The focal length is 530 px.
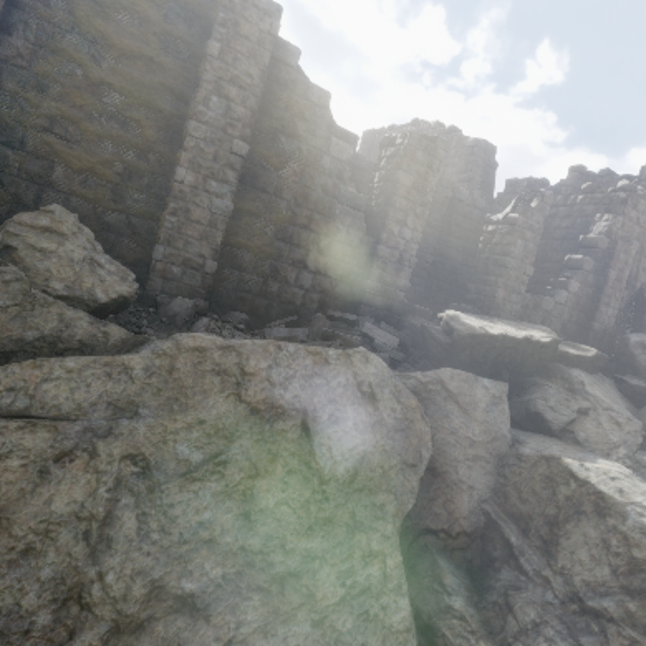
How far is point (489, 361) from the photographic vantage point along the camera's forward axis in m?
12.2

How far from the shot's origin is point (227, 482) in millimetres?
7382

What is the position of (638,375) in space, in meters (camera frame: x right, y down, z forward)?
(10.83, 1.79, 17.65)

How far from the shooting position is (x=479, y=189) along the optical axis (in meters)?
27.7

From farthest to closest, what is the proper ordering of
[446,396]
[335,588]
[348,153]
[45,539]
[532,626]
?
[348,153] > [446,396] > [532,626] > [335,588] > [45,539]

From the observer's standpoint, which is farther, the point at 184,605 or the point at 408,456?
the point at 408,456

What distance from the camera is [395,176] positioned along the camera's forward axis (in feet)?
45.4

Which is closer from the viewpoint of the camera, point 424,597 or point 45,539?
point 45,539

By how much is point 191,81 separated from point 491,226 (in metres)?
10.1

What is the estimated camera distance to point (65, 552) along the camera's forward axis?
21.5 ft

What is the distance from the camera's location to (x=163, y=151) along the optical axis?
11190 millimetres

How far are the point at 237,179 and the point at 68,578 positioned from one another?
824 cm

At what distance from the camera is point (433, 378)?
10.1m

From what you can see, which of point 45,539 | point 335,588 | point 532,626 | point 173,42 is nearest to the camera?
point 45,539

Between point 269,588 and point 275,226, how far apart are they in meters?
8.07

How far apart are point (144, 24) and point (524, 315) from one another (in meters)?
13.5

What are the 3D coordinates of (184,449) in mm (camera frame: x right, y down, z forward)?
(-1898, 1759, 7418)

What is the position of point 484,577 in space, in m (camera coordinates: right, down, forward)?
(2.80, 4.38, 8.96)

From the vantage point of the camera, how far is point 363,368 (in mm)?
8876

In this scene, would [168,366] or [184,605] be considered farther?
[168,366]

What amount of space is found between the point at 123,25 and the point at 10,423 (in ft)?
25.9

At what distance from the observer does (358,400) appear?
8618 millimetres

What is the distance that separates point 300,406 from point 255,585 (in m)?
2.55
